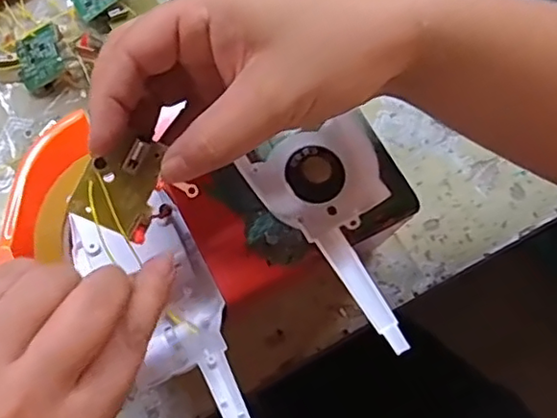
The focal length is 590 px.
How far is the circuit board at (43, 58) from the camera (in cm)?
41.1
